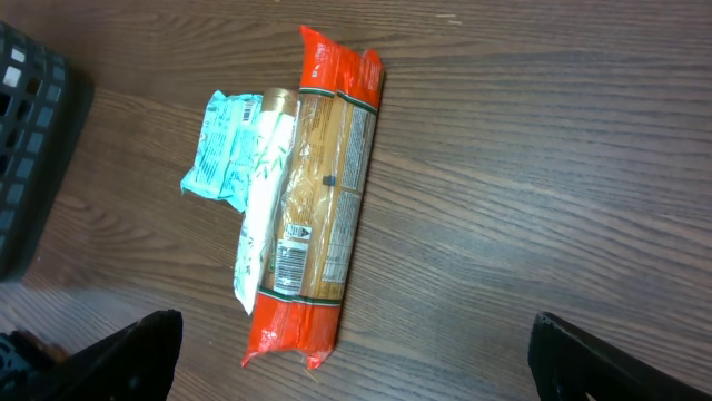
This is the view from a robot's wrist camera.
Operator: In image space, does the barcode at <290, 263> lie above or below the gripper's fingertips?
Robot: Above.
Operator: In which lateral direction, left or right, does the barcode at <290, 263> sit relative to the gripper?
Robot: Left.
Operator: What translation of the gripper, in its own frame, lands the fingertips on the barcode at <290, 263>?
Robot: Left: 0.053 m, down: 0.105 m, forward: 0.183 m.
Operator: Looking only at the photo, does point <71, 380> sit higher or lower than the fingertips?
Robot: Lower.
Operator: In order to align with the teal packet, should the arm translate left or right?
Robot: Left.
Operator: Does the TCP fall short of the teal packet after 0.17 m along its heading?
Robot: Yes.
